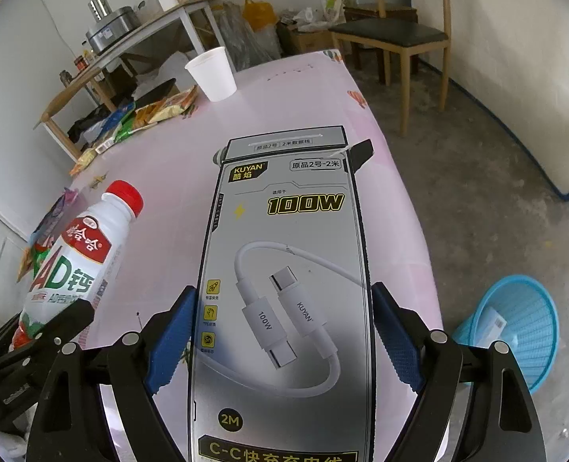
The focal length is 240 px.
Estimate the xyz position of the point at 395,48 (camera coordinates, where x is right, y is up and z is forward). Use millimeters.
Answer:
(338, 557, 528)

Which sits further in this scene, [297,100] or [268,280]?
[297,100]

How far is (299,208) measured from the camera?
0.386ft

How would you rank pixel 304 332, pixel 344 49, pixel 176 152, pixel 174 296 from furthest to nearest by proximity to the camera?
pixel 344 49, pixel 176 152, pixel 174 296, pixel 304 332

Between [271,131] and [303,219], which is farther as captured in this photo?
[271,131]

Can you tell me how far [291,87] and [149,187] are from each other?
23.4cm

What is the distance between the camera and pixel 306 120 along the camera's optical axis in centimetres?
24.4

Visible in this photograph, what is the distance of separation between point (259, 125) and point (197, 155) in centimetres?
8.1

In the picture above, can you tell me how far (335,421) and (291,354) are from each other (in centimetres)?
3.3

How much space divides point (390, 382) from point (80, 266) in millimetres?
211

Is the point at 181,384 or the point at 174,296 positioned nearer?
the point at 181,384

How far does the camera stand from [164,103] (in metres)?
0.38

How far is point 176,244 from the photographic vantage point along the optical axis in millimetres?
198

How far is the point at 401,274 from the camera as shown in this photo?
5.43 inches

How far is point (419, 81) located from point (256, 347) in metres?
1.47

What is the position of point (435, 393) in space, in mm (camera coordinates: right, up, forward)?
(40, -44, 45)

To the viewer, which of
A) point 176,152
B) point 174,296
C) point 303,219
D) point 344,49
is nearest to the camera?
point 303,219

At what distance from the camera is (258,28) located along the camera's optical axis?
1.20 m

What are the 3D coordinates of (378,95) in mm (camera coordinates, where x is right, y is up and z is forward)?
(460, 662, 991)

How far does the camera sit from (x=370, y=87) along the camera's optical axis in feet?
3.42

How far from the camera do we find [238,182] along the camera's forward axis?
135 millimetres

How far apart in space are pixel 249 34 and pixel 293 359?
5.543 feet

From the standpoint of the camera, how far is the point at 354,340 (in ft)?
0.27
